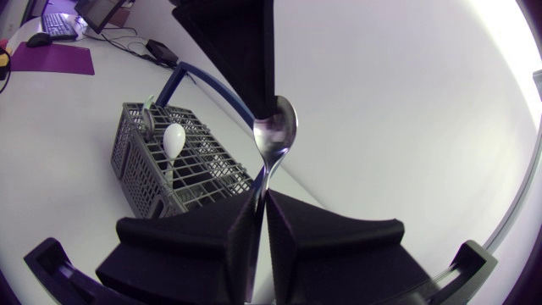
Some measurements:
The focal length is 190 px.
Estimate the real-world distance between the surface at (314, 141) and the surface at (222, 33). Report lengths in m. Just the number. 0.668
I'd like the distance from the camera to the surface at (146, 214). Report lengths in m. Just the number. 0.209
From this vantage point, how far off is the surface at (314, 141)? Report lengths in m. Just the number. 0.712
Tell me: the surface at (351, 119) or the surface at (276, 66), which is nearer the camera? surface at (351, 119)
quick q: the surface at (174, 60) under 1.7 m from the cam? yes
